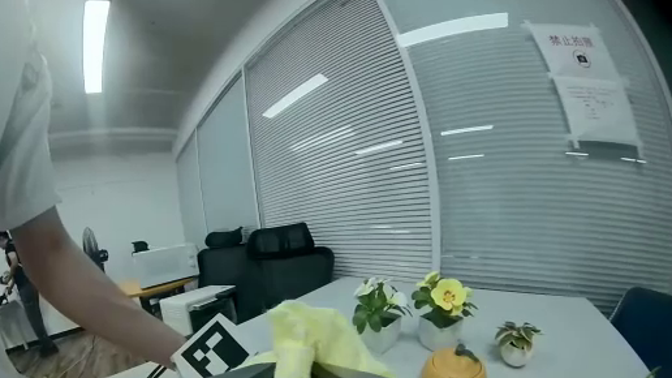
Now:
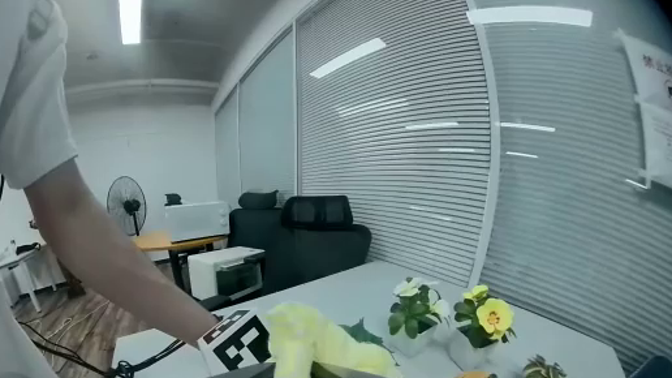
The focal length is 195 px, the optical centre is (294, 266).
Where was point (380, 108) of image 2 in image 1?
[327, 138]
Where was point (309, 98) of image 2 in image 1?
[262, 137]
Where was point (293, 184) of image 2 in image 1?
[256, 220]
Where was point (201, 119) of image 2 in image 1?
[162, 165]
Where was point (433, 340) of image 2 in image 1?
[402, 334]
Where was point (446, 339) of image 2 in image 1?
[414, 330]
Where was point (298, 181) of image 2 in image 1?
[260, 216]
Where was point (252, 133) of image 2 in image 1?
[212, 175]
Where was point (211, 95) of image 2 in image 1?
[171, 142]
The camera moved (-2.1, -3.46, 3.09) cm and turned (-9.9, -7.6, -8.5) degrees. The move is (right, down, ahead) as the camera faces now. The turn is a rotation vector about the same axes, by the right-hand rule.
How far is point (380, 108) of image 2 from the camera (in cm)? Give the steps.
In image 1: (327, 138)
Lens distortion: too large to triangulate
Depth ≈ 70.5 cm
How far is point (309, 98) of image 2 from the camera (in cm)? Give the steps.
In image 1: (262, 137)
Lens distortion: too large to triangulate
Depth ≈ 102.6 cm
